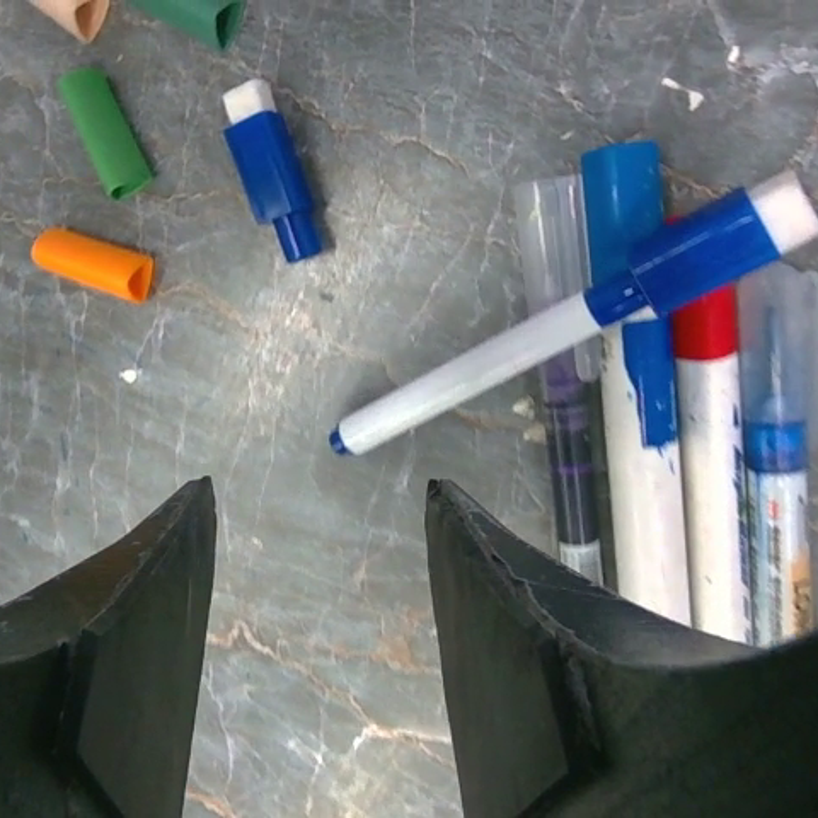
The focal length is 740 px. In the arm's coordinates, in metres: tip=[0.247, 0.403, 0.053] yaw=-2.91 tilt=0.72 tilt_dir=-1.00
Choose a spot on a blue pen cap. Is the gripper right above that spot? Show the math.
Blue pen cap: pixel (781, 293)
Where the gripper would land: (360, 451)
Offset right in the image ≈ 0.088 m
Offset up in the image ≈ 0.040 m
Image right, in the arm's axes = (cos(yaw), sin(yaw)) = (cos(-2.91), sin(-2.91)) = (-0.973, -0.230)
Image up, in the arm's axes = (-sin(yaw), cos(yaw)) = (0.230, -0.973)
Move = offset right * image right + offset up * image up = 0.088 * (-0.973, -0.230) + 0.040 * (0.230, -0.973) = (-0.076, -0.059) m
New position = tip + move = (0.247, 0.403) + (-0.076, -0.059) = (0.171, 0.344) m
Length of the move = sqrt((-0.076)^2 + (-0.059)^2) = 0.096 m
Lined up (within 0.02 m)? 0.096 >= 0.02, so no
